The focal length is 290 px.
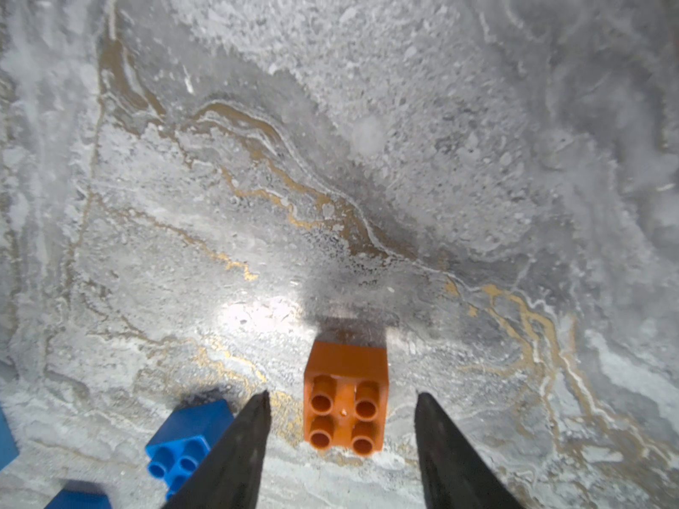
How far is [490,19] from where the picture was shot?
3.45 inches

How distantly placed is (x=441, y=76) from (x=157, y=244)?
12.6 cm

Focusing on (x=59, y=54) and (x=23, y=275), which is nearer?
(x=59, y=54)

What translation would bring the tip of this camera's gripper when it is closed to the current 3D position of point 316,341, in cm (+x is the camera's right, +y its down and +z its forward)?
(-1.2, -1.4, 2.8)

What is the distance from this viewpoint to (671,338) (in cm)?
10.8

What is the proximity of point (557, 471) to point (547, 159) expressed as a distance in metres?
0.131

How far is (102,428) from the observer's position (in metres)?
0.156

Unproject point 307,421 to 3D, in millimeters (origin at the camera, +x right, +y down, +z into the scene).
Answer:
(-12, 59, 109)

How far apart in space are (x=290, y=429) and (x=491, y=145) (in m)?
0.146

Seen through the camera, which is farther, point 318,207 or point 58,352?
point 58,352

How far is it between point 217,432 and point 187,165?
0.110 meters

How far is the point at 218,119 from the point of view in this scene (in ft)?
0.346

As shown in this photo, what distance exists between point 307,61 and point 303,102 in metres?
0.012

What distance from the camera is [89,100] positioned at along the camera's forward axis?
0.358 feet

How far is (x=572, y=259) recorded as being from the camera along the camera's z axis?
0.104m

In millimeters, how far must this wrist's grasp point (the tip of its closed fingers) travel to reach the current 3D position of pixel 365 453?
24

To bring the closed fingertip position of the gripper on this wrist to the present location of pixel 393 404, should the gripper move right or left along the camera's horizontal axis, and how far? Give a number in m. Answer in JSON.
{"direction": "right", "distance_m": 0.023}

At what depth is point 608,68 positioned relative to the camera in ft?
0.288

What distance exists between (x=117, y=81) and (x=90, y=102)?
0.047 feet

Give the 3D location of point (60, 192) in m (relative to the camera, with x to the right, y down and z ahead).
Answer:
(-0.117, -0.024, 0.121)

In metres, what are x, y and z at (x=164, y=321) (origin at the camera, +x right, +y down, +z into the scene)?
(-0.080, 0.029, 0.133)

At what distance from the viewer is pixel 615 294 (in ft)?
0.348

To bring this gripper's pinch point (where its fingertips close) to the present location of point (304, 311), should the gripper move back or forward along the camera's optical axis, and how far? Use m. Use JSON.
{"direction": "forward", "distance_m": 0.027}

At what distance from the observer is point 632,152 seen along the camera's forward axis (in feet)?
0.305
